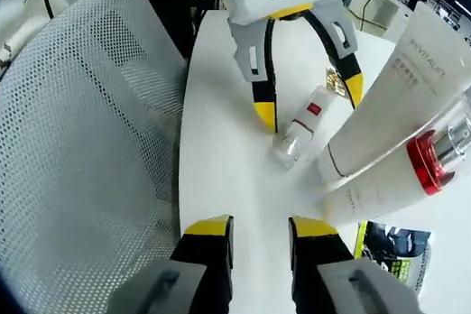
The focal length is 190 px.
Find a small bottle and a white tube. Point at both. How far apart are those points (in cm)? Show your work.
Small bottle: at (290, 145), depth ≈ 18.9 cm
White tube: at (386, 114), depth ≈ 11.0 cm
Difference across the image ≈ 6.3 cm
Depth difference = 18.9 - 11.0 = 7.9 cm
Total distance = sqrt(difference across the image^2 + depth difference^2) = sqrt(6.3^2 + 7.9^2) = 10.1 cm
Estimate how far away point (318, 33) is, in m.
0.152
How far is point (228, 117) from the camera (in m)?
0.222
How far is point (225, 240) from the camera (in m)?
0.076
